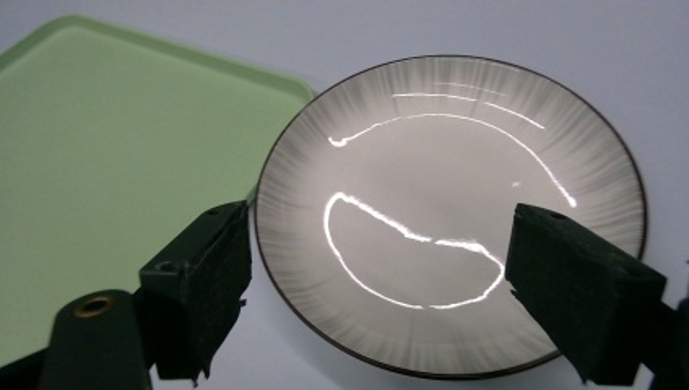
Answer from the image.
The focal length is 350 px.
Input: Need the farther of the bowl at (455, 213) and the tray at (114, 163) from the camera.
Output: the tray
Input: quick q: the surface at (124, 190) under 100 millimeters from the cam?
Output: no
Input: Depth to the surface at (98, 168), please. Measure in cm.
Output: about 26.8 centimeters
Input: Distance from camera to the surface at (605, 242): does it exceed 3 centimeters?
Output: yes
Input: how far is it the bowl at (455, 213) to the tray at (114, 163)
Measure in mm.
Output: about 249 millimeters
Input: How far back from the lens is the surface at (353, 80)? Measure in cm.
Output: about 22.3 centimeters
